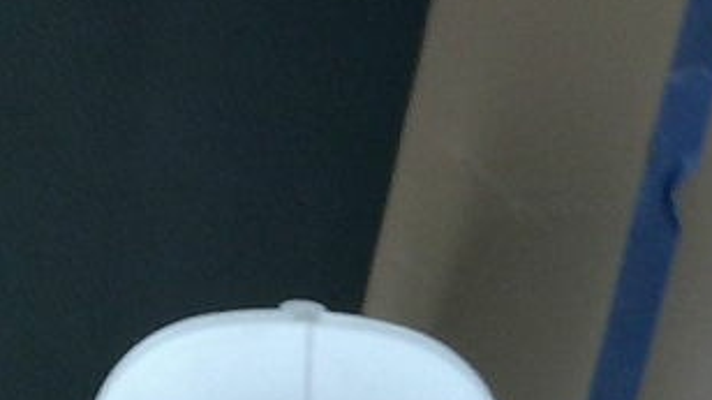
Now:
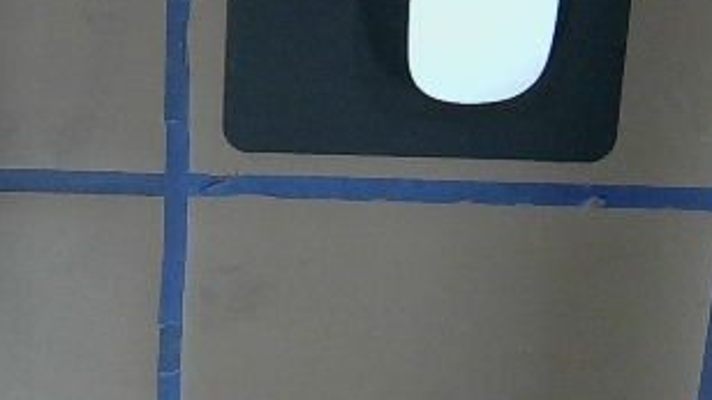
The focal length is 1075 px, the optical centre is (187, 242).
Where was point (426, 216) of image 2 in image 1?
out of view
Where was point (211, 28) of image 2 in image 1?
out of view
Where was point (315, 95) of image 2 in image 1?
out of view
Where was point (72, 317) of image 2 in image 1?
out of view
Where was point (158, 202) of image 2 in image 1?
out of view
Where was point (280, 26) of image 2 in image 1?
out of view
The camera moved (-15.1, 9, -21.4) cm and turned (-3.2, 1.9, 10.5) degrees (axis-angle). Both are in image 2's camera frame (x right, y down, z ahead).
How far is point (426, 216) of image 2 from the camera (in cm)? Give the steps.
Match in image 1: out of view, so can't triangulate
Depth by eye ~ 46.1 cm
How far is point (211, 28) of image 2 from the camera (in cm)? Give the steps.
Match in image 1: out of view, so can't triangulate
Depth by eye ~ 44.4 cm
